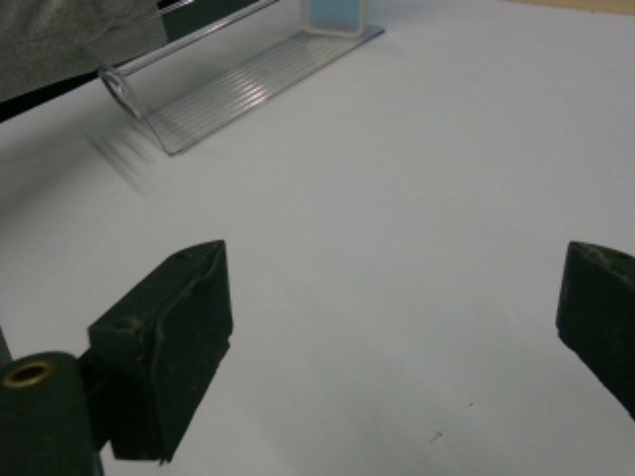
1. Along the viewing direction, how far away is the spot at [217, 54]? [centimetres] Return JSON.
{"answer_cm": 48.0}
2. What's the distance to the spot at [245, 308] from the camera position? [centimetres] Return JSON.
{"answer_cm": 22.9}
3. Taking the spot at [266, 227] as the closer one, how much farther is the spot at [391, 78]? [centimetres] Return JSON.
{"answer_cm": 9.1}
4. Estimate depth: the spot at [564, 244]. [centimetres] Return JSON.
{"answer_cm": 20.4}
5. how far away is the spot at [247, 330] from the camera in this shot
[centimetres] Return JSON.
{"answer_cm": 22.0}
6. How far away does the spot at [163, 326] sit from the point where this was shot? [centimetres] Return JSON.
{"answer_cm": 7.0}
7. Could you work out the distance between the spot at [564, 244] and the spot at [245, 308]? [centimetres] Return JSON.
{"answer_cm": 16.5}
8. In three-dimensional space, how far apart are the spot at [391, 78] and the spot at [163, 326]? [centimetres] Return JSON.
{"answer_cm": 33.7}
